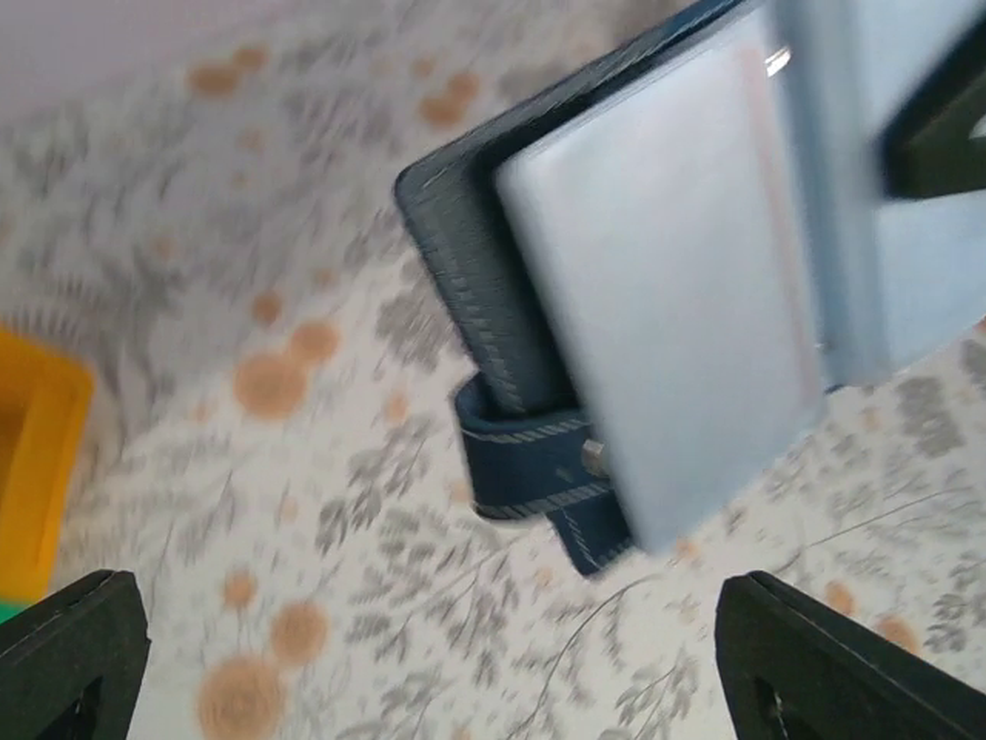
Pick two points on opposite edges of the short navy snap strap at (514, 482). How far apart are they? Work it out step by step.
Physical span: about 2.5 cm
Edges: (474, 498), (583, 456)
Span in pixels = sqrt((583 - 474)^2 + (498 - 456)^2) = 117 px
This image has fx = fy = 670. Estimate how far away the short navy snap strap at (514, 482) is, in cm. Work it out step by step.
Distance from the camera = focal length * physical span / span in pixels = 670 * 2.5 / 117 = 14.3 cm
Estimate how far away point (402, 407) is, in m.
0.413
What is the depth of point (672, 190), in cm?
12.1
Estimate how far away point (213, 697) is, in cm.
32.2
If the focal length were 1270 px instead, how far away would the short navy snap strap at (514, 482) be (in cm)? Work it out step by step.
Distance from the camera = focal length * physical span / span in pixels = 1270 * 2.5 / 117 = 27.1 cm
